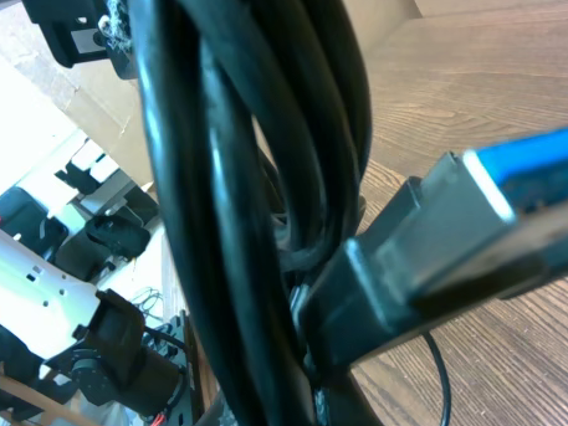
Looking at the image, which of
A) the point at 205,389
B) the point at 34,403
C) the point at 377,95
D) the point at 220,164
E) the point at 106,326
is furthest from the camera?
the point at 34,403

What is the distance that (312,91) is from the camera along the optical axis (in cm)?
6.4

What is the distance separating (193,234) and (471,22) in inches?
33.08

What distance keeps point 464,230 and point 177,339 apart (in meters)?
0.531

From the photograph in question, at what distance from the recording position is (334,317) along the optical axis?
70 mm

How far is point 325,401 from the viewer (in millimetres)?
66

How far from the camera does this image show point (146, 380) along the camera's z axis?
0.436 m

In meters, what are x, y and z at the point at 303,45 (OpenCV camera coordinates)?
(0.003, -0.026, 0.062)

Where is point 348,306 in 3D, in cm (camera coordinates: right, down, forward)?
(1.1, 1.5, 6.7)

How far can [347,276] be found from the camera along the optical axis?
0.066 meters

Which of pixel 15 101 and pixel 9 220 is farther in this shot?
pixel 15 101

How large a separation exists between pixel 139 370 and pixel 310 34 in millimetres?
447

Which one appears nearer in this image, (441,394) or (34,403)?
(441,394)

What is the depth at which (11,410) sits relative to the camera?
1.591 meters

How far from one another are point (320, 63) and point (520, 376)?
299 millimetres

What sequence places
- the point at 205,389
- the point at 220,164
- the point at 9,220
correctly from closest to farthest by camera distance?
the point at 220,164 < the point at 205,389 < the point at 9,220

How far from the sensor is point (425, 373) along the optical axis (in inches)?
12.63

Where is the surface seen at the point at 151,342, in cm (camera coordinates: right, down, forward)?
(-17.5, 17.1, 54.5)

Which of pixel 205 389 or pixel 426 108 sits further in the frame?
pixel 426 108

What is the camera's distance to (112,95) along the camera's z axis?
2.802 ft

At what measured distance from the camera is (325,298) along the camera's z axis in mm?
72

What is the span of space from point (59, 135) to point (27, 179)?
0.394 metres

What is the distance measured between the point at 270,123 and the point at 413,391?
0.317 m
